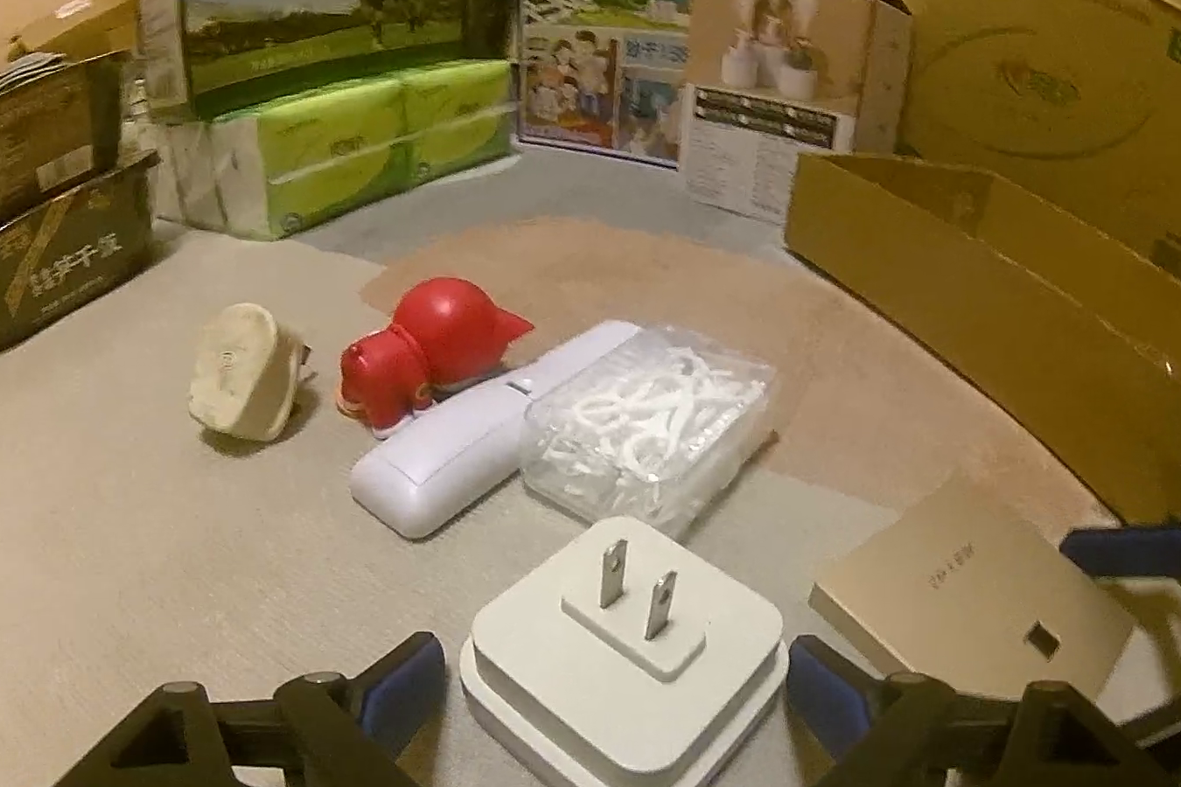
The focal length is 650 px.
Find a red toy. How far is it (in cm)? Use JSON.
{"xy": [447, 336], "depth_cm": 22.4}
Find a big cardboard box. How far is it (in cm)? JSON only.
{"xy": [1107, 359], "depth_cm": 20.2}
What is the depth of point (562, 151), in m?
0.553
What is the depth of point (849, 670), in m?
0.115
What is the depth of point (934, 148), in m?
0.435
